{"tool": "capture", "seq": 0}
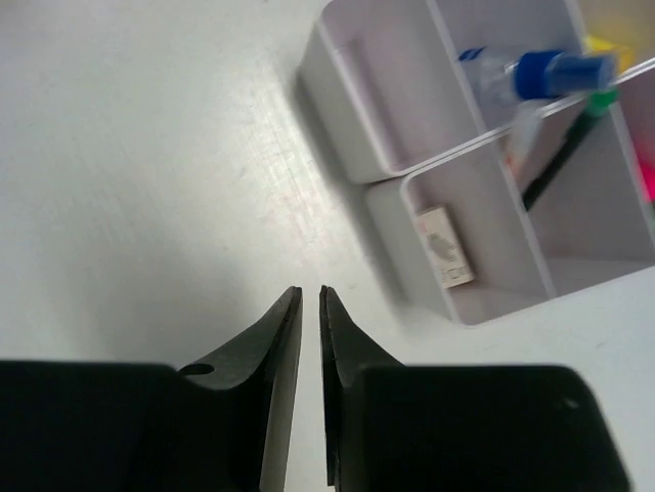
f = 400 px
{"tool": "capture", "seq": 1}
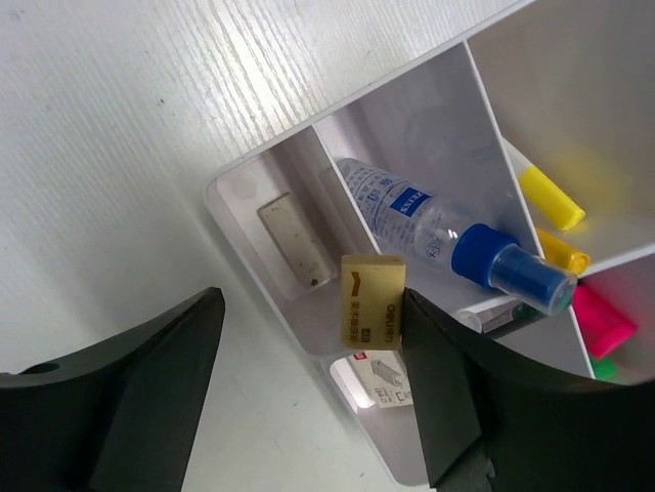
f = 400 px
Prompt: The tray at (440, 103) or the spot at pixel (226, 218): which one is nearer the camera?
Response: tray at (440, 103)

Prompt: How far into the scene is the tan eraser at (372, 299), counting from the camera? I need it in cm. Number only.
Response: 14

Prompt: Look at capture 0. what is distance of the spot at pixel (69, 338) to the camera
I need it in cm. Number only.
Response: 25

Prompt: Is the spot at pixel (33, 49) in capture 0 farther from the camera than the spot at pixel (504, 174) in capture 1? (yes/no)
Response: yes

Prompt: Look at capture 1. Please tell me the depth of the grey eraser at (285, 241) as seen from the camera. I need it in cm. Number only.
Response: 23

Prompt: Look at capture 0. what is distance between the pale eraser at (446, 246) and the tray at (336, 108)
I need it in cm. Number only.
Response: 11

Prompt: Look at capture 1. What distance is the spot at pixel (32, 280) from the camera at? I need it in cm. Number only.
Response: 21

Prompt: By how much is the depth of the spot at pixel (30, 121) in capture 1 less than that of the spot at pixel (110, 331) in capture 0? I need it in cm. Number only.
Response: 6

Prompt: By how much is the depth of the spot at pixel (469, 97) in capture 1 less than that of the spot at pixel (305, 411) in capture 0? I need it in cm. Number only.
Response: 15

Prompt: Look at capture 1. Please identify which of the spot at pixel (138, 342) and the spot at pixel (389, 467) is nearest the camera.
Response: spot at pixel (138, 342)

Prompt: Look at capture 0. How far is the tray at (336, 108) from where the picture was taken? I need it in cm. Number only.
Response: 23

